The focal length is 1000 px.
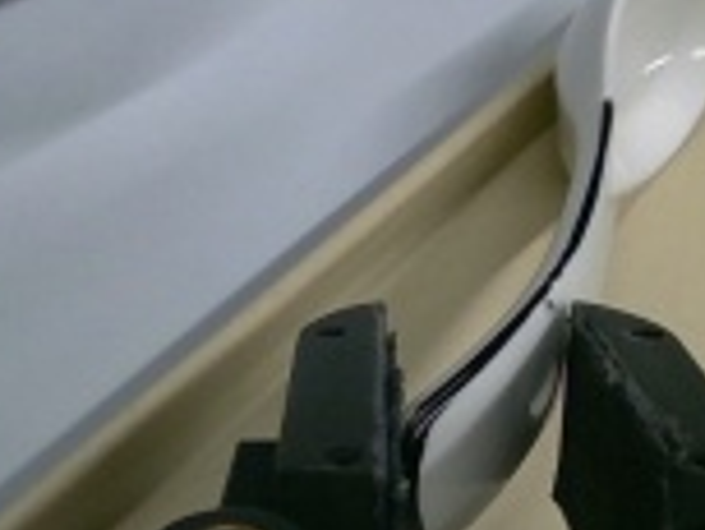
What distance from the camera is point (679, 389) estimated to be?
84 mm

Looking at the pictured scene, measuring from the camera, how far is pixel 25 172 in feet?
0.503

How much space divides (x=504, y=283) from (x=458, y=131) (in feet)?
0.114

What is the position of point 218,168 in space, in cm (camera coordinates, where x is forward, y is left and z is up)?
(16.4, 2.1, 1.5)

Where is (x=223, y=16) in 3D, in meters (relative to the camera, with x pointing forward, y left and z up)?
(0.184, 0.023, 0.045)

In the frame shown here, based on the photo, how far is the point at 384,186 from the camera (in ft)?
0.560

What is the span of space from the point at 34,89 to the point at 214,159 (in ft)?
0.098

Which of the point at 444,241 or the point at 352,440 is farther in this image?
the point at 444,241

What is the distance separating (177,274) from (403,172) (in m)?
0.046

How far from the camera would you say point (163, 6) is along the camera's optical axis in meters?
0.181

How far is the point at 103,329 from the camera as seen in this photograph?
0.464 feet

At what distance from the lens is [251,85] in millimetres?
177

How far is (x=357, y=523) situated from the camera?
0.074 m

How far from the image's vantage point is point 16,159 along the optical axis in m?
0.154

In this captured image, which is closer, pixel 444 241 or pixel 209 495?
pixel 209 495

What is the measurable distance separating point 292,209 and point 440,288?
0.027 m

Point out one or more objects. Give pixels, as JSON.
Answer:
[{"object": "white ceramic spoon", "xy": [578, 228]}]
